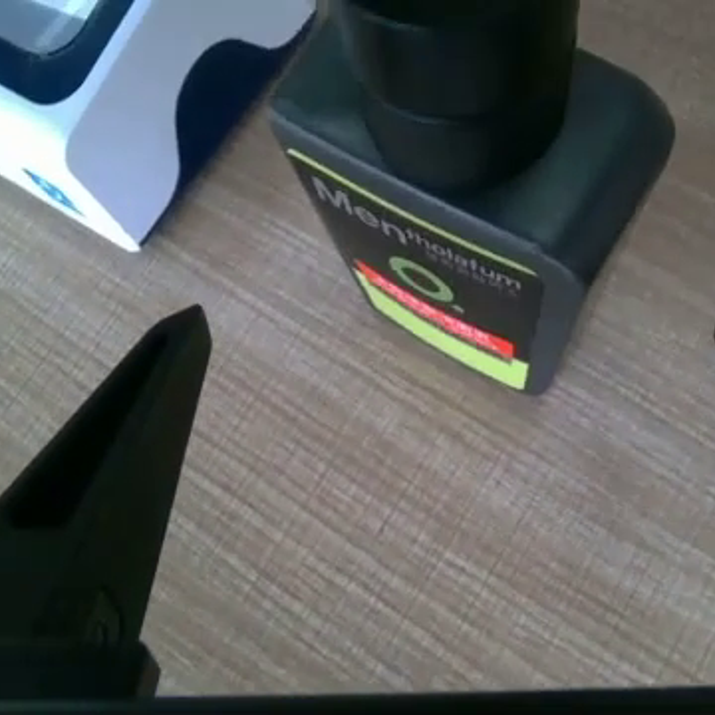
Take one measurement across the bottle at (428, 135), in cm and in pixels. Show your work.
Real span ≈ 5.7 cm
Edge pixels: (295, 66), (619, 234)
Span in the image = √((619 - 295)² + (234 - 66)²) = 365 px
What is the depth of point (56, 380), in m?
0.209
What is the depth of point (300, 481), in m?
0.192
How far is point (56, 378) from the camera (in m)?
0.209
